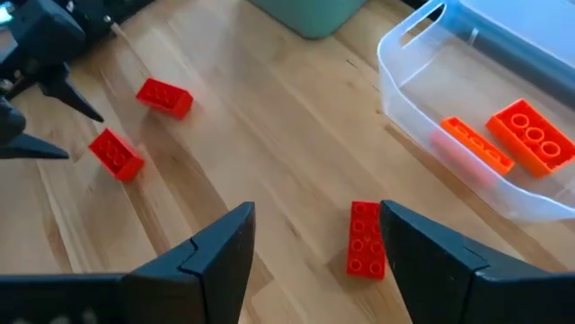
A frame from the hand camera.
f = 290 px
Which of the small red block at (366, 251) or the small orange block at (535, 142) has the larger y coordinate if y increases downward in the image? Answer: the small red block
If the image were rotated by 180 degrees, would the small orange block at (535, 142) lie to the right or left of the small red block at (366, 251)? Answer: left
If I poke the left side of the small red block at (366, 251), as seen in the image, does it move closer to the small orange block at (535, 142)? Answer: yes
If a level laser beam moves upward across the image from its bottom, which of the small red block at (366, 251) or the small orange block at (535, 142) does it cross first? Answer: the small red block
